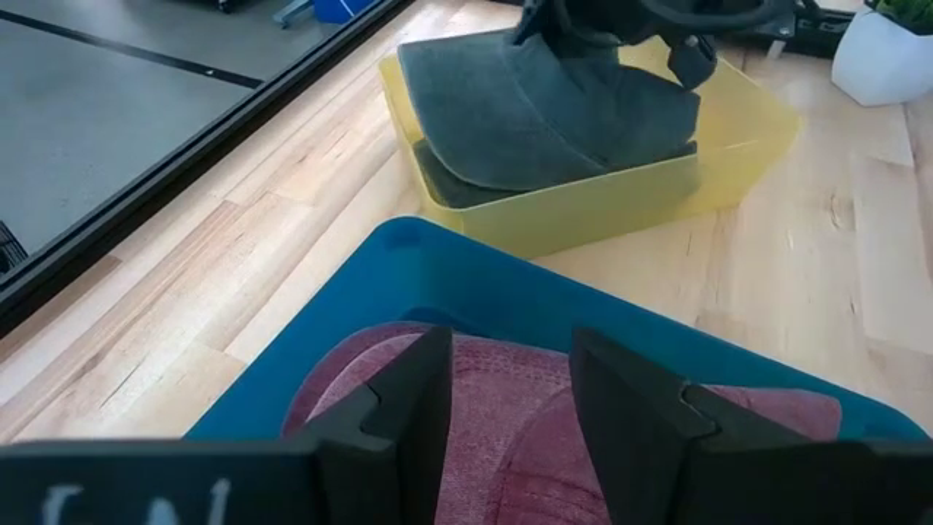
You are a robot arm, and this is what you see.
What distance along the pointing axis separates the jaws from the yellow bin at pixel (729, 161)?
22.1 centimeters

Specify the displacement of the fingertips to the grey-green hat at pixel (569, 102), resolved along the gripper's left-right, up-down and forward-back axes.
5.4 centimeters right; 5.2 centimeters up; 23.4 centimeters forward

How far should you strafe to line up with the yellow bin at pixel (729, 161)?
16.1 centimeters right

